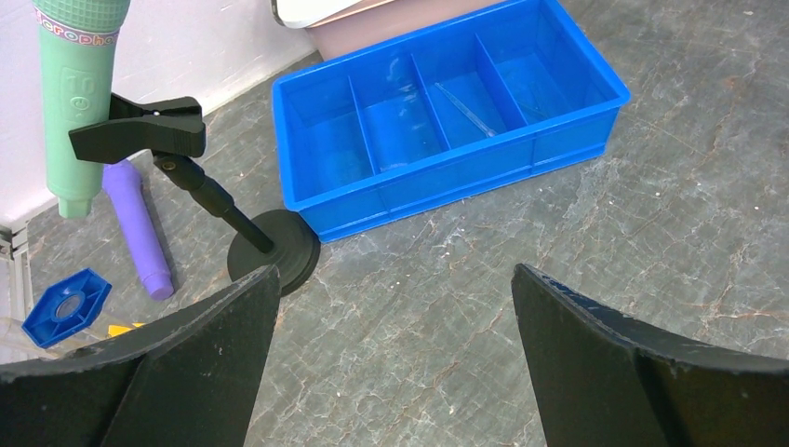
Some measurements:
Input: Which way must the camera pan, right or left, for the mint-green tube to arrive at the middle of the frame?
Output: left
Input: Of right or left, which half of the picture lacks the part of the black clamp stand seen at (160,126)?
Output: right
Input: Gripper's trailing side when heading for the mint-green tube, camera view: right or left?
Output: right
